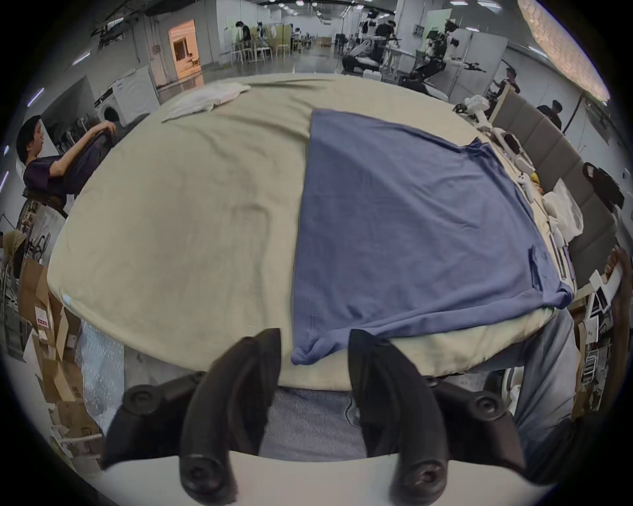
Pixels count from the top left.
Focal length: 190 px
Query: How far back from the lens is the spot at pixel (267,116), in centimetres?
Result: The spot at pixel (267,116) sits about 34.0 centimetres away.
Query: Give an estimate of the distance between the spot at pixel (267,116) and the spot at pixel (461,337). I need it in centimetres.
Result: Roughly 53.4 centimetres in a straight line.
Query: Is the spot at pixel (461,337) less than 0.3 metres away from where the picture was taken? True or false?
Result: true
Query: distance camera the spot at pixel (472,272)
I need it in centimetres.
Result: About 20.1 centimetres from the camera.
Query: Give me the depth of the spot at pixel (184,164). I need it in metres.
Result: Close to 0.264 metres.
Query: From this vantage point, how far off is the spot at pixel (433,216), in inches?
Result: Its depth is about 9.3 inches.
